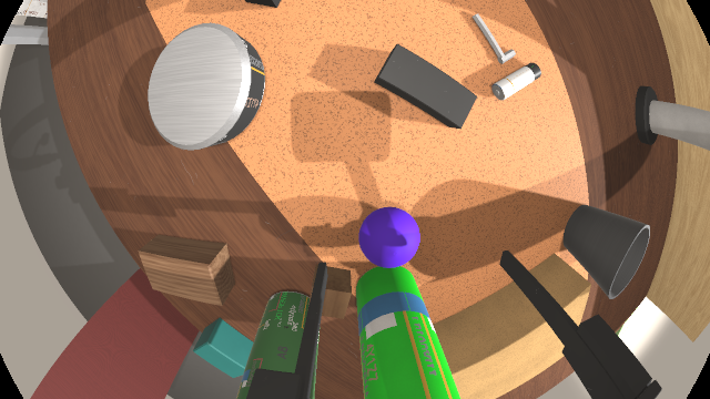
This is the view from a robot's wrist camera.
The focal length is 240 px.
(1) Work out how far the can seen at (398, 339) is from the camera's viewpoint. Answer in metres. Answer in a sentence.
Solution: Its depth is about 0.120 metres.
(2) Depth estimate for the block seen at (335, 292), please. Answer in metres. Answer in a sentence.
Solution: Its depth is about 0.170 metres.
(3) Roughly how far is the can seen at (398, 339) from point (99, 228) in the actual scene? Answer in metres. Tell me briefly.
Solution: approx 2.311 metres
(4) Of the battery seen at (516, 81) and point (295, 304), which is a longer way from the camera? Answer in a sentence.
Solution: The farther one is point (295, 304).
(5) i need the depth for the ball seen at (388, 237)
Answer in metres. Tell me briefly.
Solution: Estimated at 0.145 metres.
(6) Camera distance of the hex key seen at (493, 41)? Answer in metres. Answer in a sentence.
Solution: It's roughly 0.135 metres from the lens.
